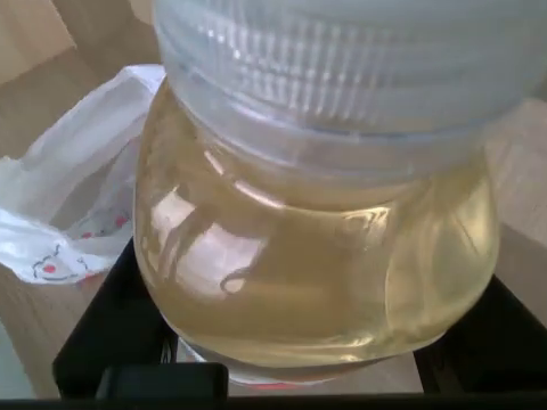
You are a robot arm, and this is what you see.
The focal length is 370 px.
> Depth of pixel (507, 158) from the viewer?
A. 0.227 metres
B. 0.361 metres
B. 0.361 metres
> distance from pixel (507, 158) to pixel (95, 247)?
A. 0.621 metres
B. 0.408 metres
B. 0.408 metres
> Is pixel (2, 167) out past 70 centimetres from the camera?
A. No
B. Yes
A. No
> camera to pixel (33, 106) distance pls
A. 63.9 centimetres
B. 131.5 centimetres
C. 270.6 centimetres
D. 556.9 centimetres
A. 63.9 centimetres
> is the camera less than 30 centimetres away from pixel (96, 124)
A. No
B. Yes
A. No
